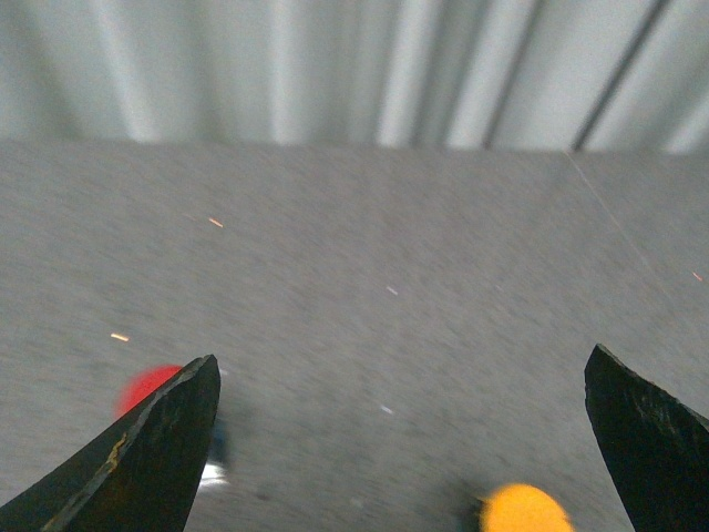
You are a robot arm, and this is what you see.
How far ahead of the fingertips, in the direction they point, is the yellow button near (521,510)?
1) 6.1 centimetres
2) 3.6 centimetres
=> 2
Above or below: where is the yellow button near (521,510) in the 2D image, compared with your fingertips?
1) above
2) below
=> 2
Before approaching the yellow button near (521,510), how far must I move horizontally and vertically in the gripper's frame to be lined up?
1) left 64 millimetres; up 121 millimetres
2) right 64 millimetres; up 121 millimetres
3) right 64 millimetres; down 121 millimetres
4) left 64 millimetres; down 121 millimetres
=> 3
